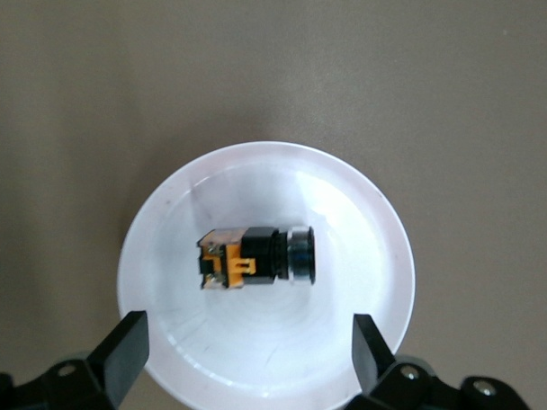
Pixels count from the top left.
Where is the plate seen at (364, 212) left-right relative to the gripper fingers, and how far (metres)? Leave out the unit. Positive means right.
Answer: 0.068
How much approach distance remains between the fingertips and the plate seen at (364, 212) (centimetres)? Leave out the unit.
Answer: 6.4
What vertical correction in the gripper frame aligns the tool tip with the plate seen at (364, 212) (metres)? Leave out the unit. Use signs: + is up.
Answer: 0.042
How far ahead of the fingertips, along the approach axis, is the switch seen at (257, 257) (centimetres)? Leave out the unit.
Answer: 3.4
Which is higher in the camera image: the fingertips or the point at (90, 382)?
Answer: The fingertips
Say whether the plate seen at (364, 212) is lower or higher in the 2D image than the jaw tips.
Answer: Higher
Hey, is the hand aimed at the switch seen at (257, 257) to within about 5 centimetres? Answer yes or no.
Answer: Yes
